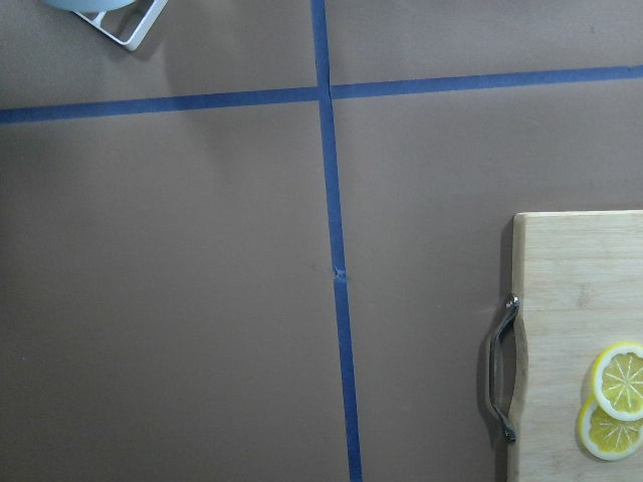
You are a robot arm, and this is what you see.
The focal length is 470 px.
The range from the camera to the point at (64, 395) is 34.8 centimetres.
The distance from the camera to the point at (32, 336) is 34.3 centimetres.
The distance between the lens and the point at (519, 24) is 34.6 centimetres.
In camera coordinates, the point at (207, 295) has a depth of 34.9 centimetres.
